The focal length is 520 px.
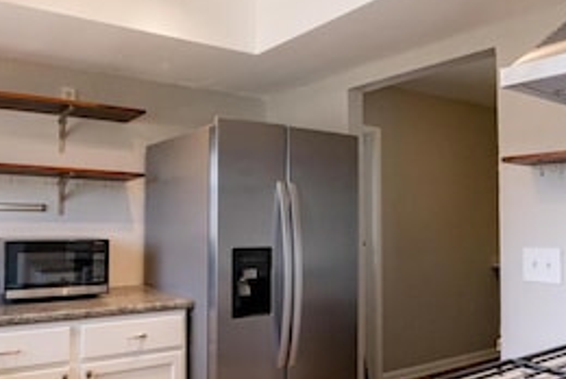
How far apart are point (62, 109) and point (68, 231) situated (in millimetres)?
631

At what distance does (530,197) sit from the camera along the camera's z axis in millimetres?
2229

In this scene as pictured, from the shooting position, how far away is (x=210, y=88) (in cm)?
317

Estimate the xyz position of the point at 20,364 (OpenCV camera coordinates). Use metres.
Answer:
(-1.03, 0.68, 1.83)

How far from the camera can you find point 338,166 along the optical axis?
267cm

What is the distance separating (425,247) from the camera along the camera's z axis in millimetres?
4421

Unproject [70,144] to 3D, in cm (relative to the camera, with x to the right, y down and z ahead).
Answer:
(-115, -23, 260)

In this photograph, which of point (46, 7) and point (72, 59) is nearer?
point (46, 7)

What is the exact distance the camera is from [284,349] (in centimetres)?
239

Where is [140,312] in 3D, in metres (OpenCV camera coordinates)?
(-0.64, 0.54, 2.16)

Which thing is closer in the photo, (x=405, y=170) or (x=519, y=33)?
(x=519, y=33)

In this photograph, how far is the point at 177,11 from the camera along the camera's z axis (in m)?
2.29

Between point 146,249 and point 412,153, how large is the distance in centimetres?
242

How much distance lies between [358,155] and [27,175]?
1.68m

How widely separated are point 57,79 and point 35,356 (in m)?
1.43

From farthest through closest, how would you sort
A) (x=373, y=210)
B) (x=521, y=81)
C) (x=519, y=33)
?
(x=373, y=210)
(x=519, y=33)
(x=521, y=81)

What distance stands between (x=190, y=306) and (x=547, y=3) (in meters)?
1.87

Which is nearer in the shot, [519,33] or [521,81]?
[521,81]

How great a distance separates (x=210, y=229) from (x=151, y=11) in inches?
38.6

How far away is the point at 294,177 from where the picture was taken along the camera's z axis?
8.16ft

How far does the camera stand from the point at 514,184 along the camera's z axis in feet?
7.48

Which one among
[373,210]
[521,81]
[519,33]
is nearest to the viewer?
[521,81]

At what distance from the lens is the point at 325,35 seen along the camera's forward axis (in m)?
2.39
